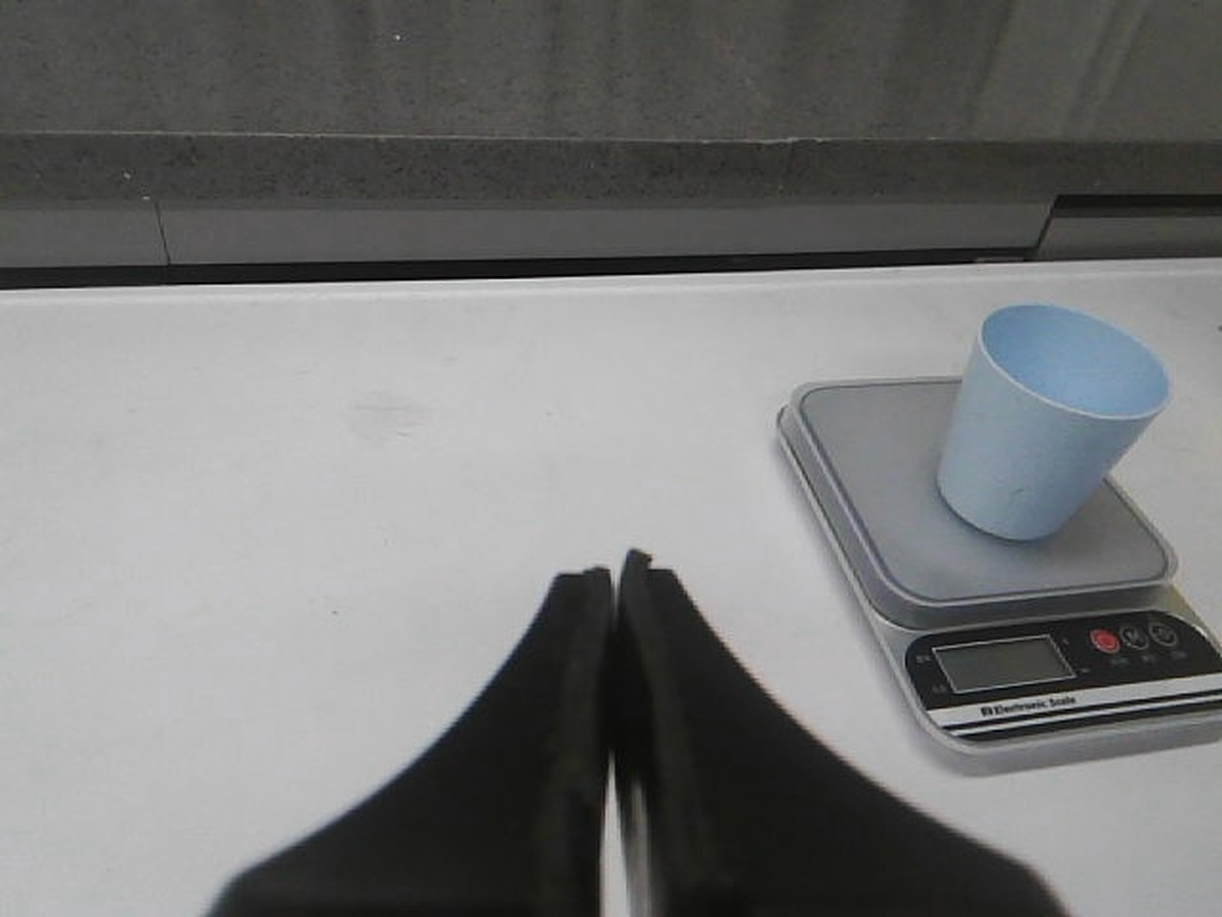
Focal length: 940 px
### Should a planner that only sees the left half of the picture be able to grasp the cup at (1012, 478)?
No

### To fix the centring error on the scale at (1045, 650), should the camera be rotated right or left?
Right

